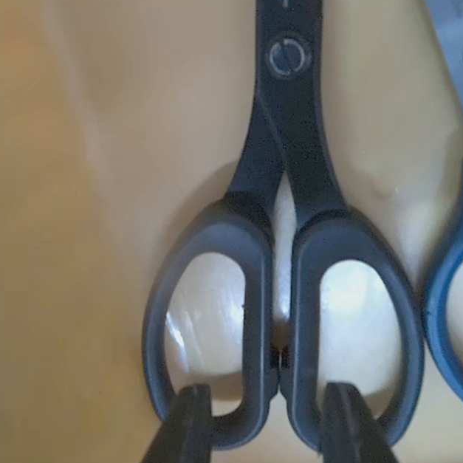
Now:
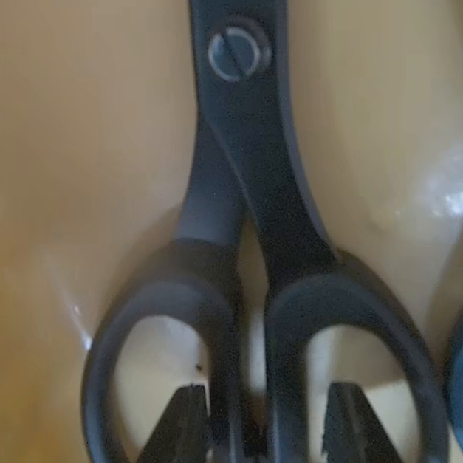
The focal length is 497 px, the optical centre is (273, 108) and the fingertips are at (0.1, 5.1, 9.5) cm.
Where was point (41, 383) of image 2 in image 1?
[125, 311]
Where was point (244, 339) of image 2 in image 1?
[275, 272]
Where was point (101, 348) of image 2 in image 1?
[165, 276]
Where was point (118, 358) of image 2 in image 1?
[177, 285]
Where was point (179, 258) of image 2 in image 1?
[231, 205]
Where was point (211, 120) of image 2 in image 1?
[263, 103]
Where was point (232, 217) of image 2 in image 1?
[273, 176]
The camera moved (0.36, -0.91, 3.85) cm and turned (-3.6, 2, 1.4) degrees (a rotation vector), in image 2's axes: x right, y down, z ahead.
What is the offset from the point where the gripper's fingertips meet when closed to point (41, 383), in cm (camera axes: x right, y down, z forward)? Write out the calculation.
In image 1: (125, 311)
Lens distortion: small
Without the rotation = (125, 311) rotated by (3.6, -2, -1.4) degrees = (114, 281)
Disparity in y = 281 - 383 = -102 px
Pixels from centre = 281 - 108 = 173 px
Depth = (focal length * move down - pixels from centre * move ahead) / disparity = (497 * (-0.91) - 173 * 3.85) / (-102) = (-452.27 - 666.05) / (-102) = -1118.32 / (-102) = 11.0 cm
Right of the camera ~ -5.1 cm
Down from the camera ~ 5.7 cm
From the fingertips = (right, down, depth) - fingertips = (-5.1, 5.7, 11.0) - (0.1, 5.1, 9.5) = (-5.2, 0.6, 1.5) cm
Between the fingers? no
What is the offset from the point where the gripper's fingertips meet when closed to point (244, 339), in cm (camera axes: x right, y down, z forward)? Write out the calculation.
In image 1: (275, 272)
Lens distortion: small
Without the rotation = (275, 272) rotated by (3.6, -2, -1.4) degrees = (261, 238)
Disparity in y = 238 - 339 = -101 px
Pixels from centre = 238 - 108 = 130 px
Depth = (focal length * move down - pixels from centre * move ahead) / disparity = (497 * (-0.91) - 130 * 3.85) / (-101) = (-452.27 - 500.5) / (-101) = -952.77 / (-101) = 9.4 cm
Right of the camera ~ -0.5 cm
Down from the camera ~ 4.1 cm
From the fingertips = (right, down, depth) - fingertips = (-0.5, 4.1, 9.4) - (0.1, 5.1, 9.5) = (-0.6, -1.0, -0.1) cm
Between the fingers? yes
